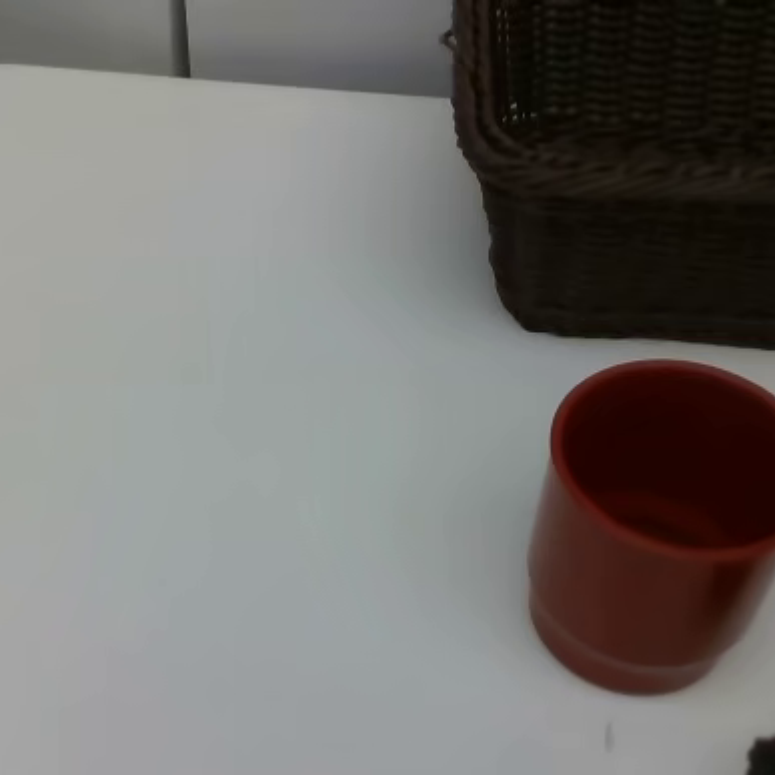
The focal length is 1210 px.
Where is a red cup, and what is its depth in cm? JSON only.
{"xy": [685, 481], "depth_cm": 42.4}
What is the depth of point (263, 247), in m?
0.552
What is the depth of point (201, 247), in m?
0.550
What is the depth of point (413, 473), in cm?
47.0
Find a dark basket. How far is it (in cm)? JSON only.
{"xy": [703, 169], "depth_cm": 43.5}
